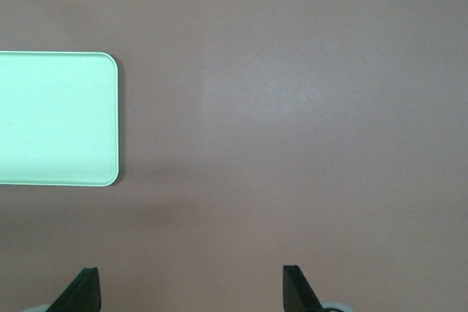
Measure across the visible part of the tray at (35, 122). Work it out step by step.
Actual span: about 26.6 cm
Opposite edges: (34, 184), (36, 52)
Span in the image = sqrt((36 - 34)^2 + (184 - 52)^2) = 132 px
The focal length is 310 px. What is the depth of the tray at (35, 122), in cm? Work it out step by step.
Distance from the camera = focal length * actual span / span in the image = 310 * 26.6 / 132 = 62.5 cm
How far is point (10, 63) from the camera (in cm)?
61.6
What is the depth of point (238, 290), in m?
0.65
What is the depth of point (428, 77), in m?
0.60
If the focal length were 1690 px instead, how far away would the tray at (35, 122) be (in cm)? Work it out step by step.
Distance from the camera = focal length * actual span / span in the image = 1690 * 26.6 / 132 = 340.6 cm
